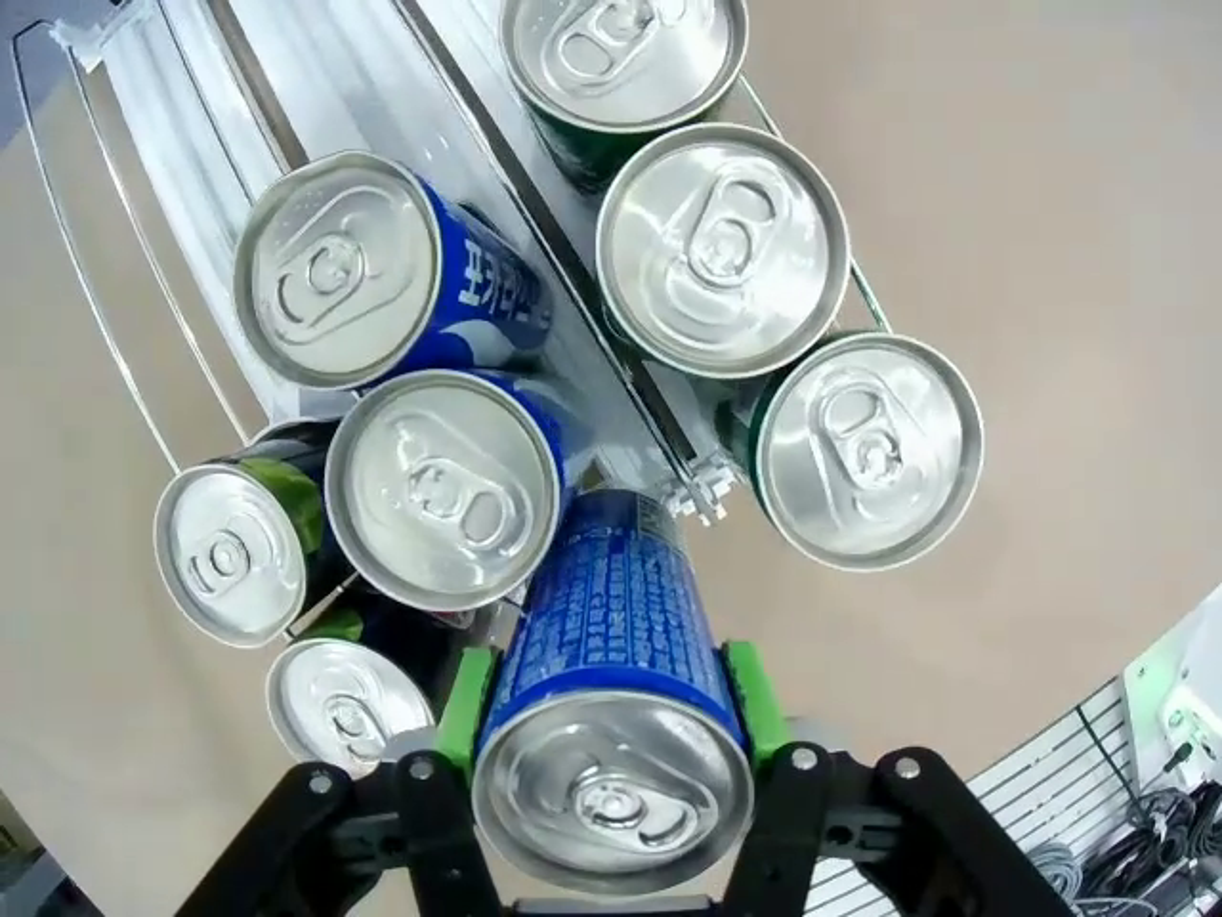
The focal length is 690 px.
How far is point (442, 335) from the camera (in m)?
0.148
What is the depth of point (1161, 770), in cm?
45.4
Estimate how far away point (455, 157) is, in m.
0.255
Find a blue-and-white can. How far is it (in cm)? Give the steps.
Pixel: (455, 469)
Edge pixels: (327, 474), (566, 505)
Size in pixels = √((566 - 327)² + (505 - 474)²) = 241 px
Physical size ≈ 5.2 cm
Distance = focal length · physical size / size in pixels = 690 · 5.2 / 241 = 14.9 cm
